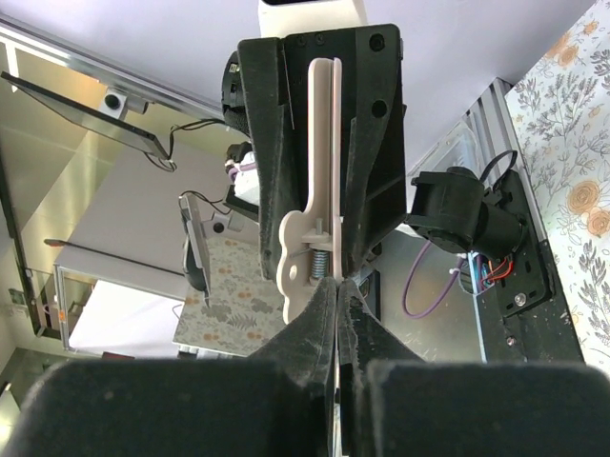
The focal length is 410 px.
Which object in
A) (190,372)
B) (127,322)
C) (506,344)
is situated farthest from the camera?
(127,322)

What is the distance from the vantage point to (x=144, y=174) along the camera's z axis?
2.479 meters

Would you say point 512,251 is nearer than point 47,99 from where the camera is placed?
Yes

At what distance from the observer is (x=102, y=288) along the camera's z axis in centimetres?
273.7

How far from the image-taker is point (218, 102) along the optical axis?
782 millimetres

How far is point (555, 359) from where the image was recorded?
39.7 cm

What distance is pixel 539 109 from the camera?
1.768 feet

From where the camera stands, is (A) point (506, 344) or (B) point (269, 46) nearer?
(B) point (269, 46)

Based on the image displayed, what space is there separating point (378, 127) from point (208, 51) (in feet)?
1.962

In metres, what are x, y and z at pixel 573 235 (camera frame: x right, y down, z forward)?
(0.294, 0.008, 0.424)

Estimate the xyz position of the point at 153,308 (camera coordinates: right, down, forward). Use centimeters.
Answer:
(-96.3, 51.9, 273.1)

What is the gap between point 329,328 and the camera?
93 millimetres

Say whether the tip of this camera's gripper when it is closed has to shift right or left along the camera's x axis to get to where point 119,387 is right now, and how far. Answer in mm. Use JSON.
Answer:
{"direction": "left", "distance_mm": 27}

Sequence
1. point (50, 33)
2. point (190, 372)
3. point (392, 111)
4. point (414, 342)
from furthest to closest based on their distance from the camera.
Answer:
point (50, 33) → point (414, 342) → point (392, 111) → point (190, 372)

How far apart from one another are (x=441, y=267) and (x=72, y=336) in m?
2.628

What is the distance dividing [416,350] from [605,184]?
35.4cm

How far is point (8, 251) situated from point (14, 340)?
1403 mm

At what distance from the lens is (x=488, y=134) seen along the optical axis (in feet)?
2.075

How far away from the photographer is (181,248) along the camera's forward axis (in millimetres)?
2352

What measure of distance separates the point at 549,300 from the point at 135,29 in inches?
28.28

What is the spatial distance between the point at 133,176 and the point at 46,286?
286.8 cm

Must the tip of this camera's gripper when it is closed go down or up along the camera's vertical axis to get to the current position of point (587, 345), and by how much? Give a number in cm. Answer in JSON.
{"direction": "down", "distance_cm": 9.3}

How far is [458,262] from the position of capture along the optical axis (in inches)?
23.16

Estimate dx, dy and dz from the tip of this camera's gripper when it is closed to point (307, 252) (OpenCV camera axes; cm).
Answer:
(-1.1, -1.1, 0.8)

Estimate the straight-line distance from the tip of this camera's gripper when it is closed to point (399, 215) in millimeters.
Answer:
88

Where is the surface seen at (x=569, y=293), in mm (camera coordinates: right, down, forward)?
(277, 69, 406)

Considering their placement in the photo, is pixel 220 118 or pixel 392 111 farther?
pixel 220 118
